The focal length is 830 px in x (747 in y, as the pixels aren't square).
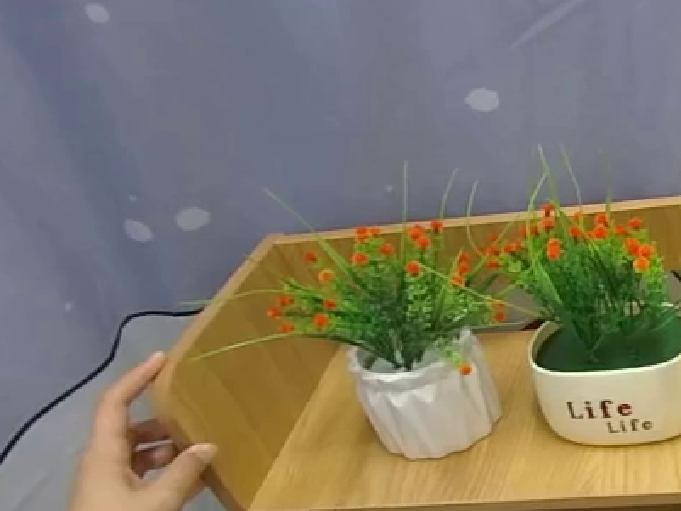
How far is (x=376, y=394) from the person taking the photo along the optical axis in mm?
552

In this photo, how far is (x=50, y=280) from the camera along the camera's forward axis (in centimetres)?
72.4

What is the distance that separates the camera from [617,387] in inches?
19.24

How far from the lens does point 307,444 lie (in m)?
0.634

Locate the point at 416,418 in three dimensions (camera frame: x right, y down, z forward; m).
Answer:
(0.045, 0.116, 0.550)

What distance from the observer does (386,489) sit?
560 millimetres

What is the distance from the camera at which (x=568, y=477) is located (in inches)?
19.96

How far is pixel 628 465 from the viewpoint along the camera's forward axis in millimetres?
494

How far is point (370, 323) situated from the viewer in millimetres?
528

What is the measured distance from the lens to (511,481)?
52.4 cm
